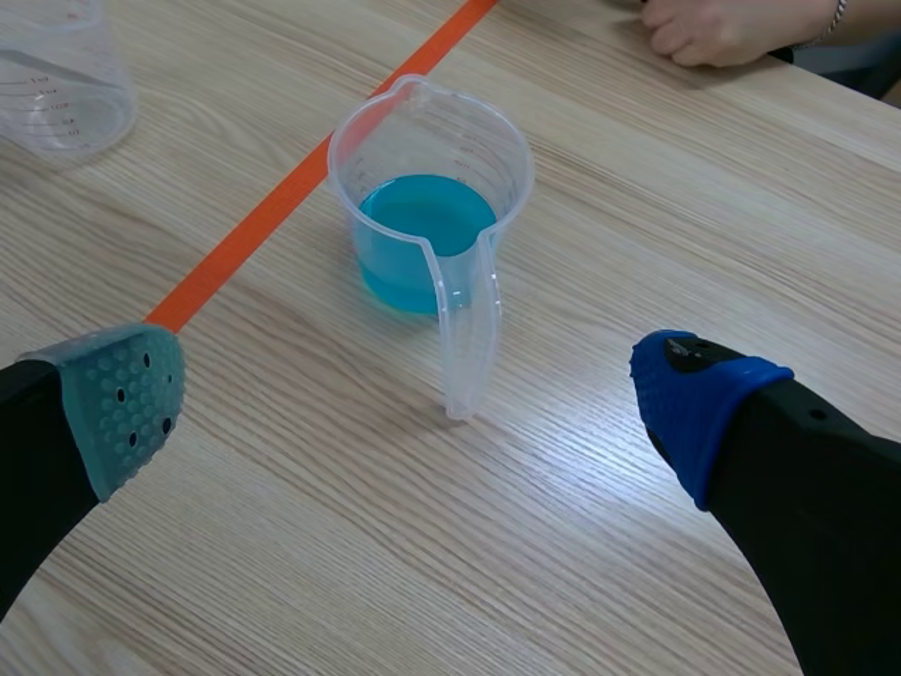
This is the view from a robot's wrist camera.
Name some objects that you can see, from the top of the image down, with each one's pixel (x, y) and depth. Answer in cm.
1. clear plastic measuring cup: [66, 89]; 29.2 cm
2. clear plastic measuring cup: [430, 179]; 31.0 cm
3. blue liquid: [451, 214]; 31.3 cm
4. orange tape strip: [227, 258]; 31.5 cm

